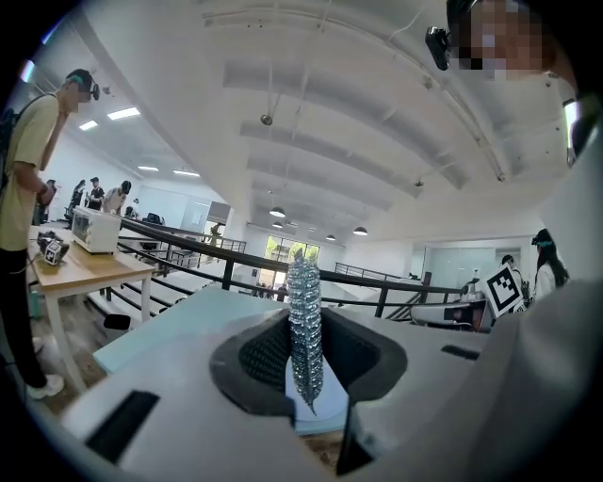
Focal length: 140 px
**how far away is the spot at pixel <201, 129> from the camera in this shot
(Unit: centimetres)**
172.0 cm

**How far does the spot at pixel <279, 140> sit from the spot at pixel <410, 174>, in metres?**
3.612 m

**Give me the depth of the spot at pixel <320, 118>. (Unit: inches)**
92.8 in

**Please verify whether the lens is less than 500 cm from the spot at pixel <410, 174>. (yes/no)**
yes

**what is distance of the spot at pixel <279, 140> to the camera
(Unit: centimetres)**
307.8 cm

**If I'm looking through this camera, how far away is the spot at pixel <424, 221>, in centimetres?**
392.2 cm

